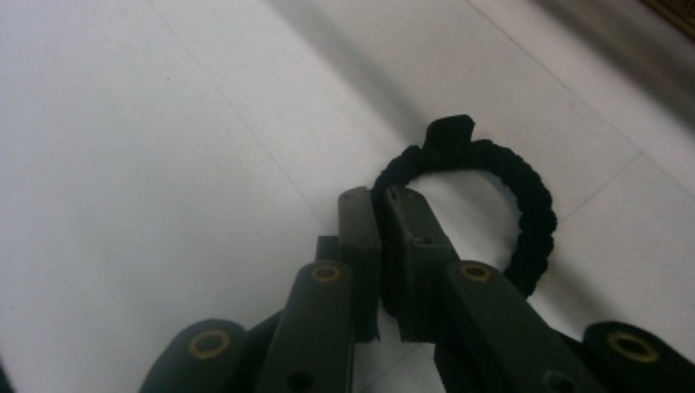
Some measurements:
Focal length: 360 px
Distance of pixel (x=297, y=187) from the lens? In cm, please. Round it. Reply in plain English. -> From the lens, pixel (x=297, y=187) is about 12 cm away.
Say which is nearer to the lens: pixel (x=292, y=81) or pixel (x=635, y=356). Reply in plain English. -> Between pixel (x=292, y=81) and pixel (x=635, y=356), the one closer to the camera is pixel (x=635, y=356).
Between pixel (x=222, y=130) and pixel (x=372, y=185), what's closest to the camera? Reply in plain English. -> Comparing how far pixel (x=222, y=130) and pixel (x=372, y=185) are from the camera, the nearer is pixel (x=372, y=185).
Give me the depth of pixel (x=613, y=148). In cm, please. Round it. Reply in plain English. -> Looking through the camera, pixel (x=613, y=148) is about 11 cm away.
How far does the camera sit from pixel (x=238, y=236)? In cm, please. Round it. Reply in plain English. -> Along the camera's viewing axis, pixel (x=238, y=236) is 12 cm out.
